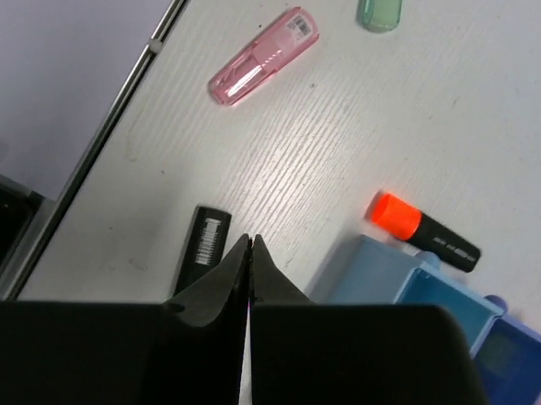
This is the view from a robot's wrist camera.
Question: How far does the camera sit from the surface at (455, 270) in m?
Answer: 0.311

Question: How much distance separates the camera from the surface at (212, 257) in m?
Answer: 0.255

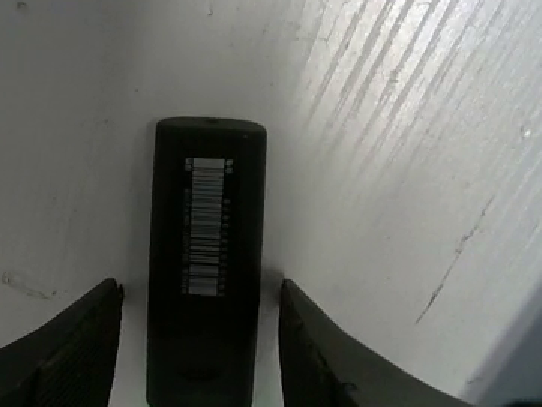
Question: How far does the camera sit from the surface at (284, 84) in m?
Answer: 0.129

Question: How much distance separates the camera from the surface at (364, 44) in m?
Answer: 0.127

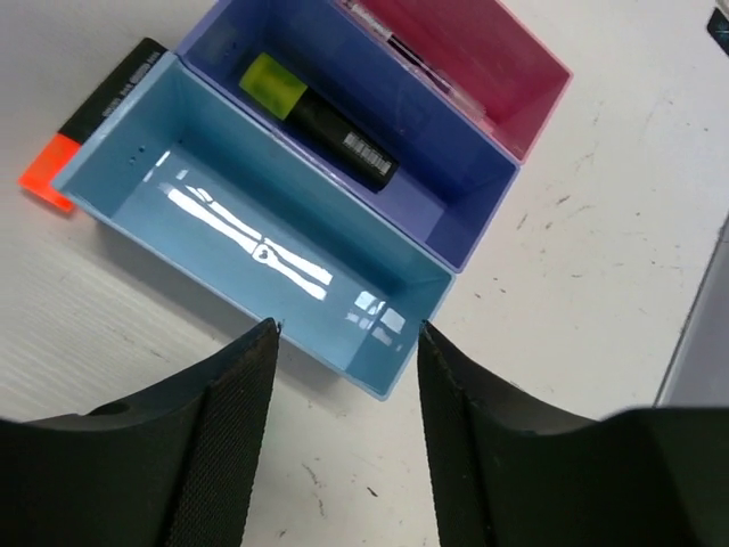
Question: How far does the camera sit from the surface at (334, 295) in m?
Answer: 0.277

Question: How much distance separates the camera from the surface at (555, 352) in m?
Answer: 0.337

